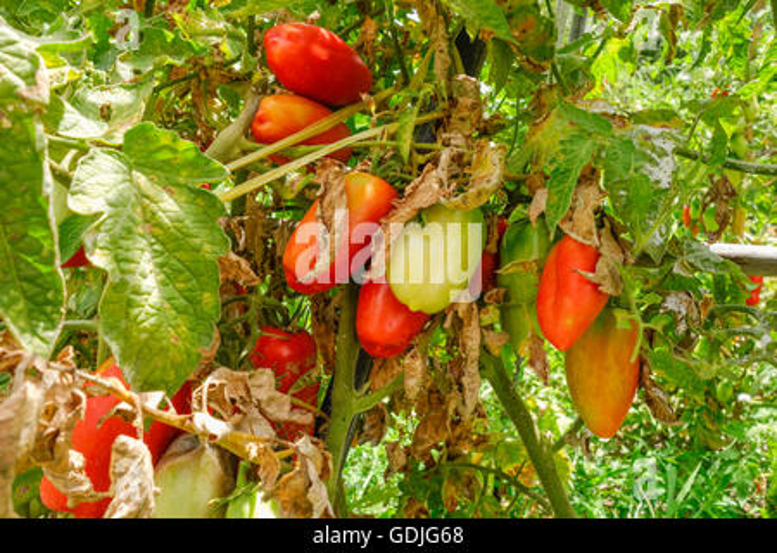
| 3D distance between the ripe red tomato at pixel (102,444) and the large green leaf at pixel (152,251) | 12.4 cm |
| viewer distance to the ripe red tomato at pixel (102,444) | 58.3 cm |
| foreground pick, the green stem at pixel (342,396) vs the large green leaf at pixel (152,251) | the large green leaf |
